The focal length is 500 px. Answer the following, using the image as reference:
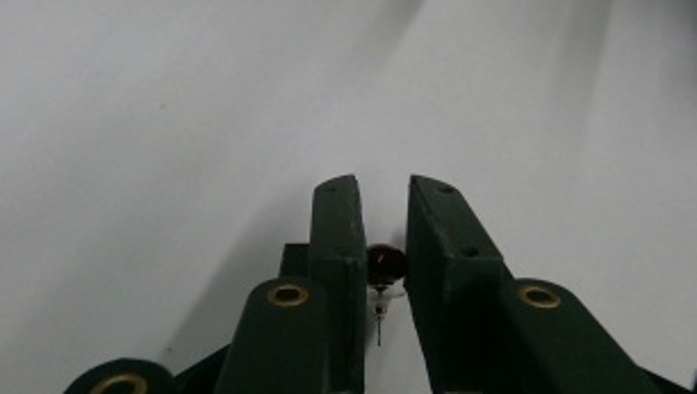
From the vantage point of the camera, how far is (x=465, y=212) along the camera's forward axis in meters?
0.087

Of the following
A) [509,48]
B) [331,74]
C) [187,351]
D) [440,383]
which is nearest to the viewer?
[440,383]

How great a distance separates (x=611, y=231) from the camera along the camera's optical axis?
15.1 cm

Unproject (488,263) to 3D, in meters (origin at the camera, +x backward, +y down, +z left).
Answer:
(-0.074, 0.010, -0.021)

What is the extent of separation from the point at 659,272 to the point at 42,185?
6.74 inches

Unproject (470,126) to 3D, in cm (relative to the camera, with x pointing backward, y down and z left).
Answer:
(-15.9, -2.3, -3.9)

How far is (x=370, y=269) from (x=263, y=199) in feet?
0.141

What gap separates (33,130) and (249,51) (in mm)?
65

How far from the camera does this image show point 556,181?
0.156m

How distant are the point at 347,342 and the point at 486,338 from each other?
21 mm

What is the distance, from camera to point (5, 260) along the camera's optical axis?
109 millimetres

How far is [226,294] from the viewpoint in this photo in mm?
116

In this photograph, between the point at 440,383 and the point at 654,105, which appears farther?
the point at 654,105

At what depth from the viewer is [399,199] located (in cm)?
14.0

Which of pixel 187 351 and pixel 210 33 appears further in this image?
pixel 210 33

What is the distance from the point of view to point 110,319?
0.108m

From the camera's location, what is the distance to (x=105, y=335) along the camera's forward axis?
0.349 feet

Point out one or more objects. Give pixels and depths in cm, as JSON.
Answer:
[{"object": "small dark red bead", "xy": [383, 260], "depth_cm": 10.2}]
